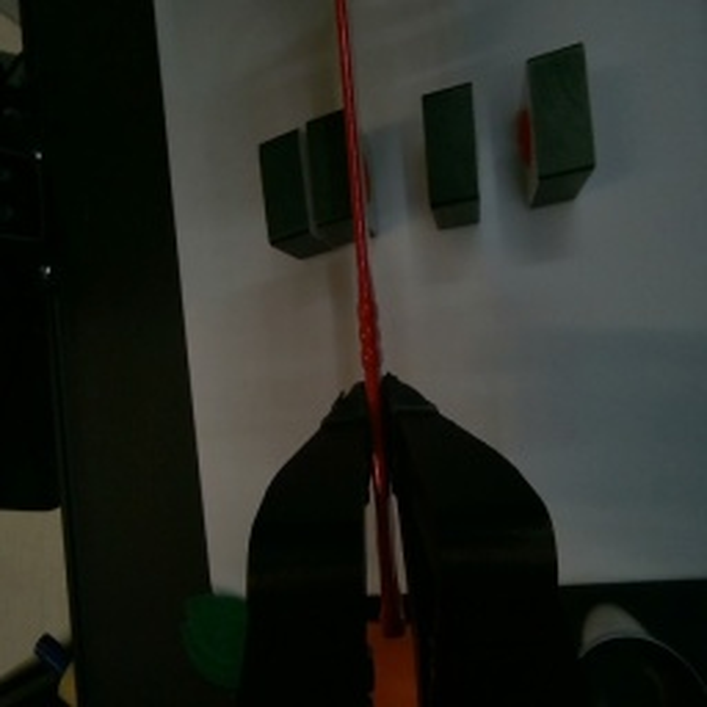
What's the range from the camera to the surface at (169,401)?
0.272 meters
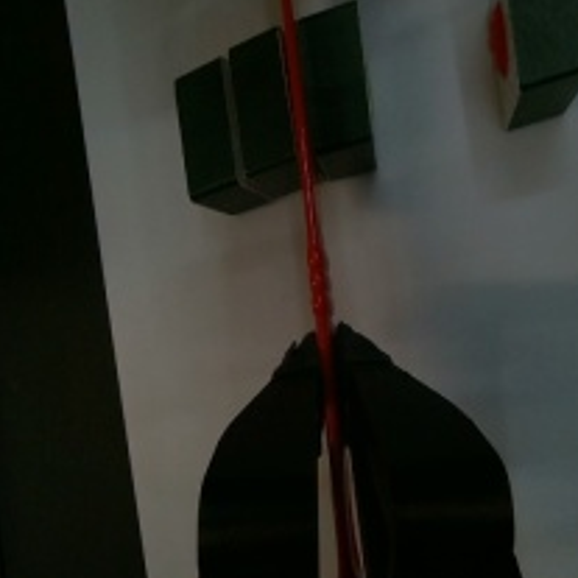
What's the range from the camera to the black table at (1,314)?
0.241 meters
